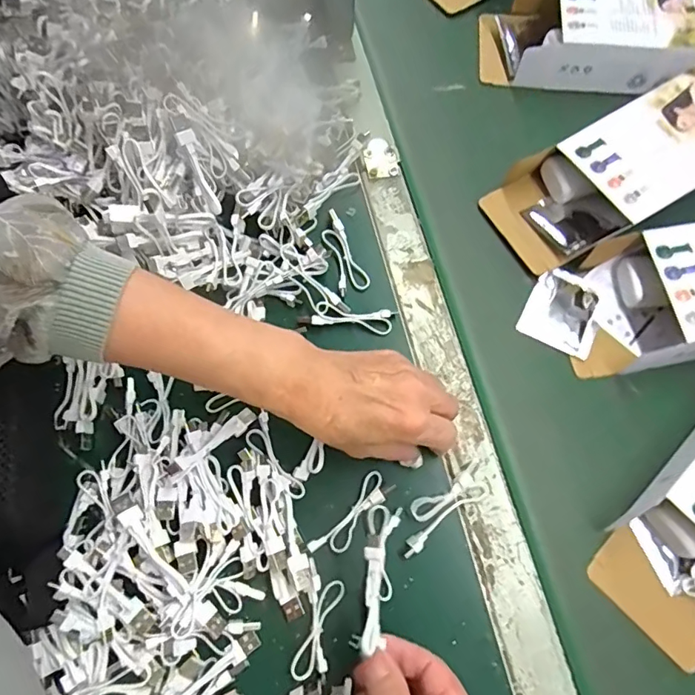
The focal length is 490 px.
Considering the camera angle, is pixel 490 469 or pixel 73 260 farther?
pixel 490 469

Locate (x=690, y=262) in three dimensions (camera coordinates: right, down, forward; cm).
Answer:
(27.3, -6.8, 39.0)

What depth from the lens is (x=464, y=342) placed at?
1.365ft

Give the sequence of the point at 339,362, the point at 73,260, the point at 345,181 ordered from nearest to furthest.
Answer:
the point at 73,260 → the point at 339,362 → the point at 345,181

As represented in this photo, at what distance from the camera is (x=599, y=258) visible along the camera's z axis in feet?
1.403

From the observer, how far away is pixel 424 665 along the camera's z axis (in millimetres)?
284

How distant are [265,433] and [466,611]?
195mm

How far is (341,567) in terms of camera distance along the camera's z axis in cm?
35.5

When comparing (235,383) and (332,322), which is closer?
(235,383)

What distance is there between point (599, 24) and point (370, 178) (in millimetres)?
266

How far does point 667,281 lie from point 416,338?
0.660 ft

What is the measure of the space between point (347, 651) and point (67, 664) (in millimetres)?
184

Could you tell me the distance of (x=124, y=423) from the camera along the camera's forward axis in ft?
1.234

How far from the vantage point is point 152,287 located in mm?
284

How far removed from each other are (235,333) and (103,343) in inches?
2.88

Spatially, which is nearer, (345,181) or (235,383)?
(235,383)

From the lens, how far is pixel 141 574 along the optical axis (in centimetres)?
33.5

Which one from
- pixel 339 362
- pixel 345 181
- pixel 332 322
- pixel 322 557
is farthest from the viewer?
pixel 345 181

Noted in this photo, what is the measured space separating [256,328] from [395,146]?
0.892 ft

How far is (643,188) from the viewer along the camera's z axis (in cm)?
41.0

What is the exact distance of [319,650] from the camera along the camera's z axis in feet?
1.090

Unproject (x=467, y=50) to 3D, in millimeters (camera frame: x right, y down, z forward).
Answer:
(129, -319, 525)

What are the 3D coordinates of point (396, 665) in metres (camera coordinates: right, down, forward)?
(0.028, 0.183, 0.281)
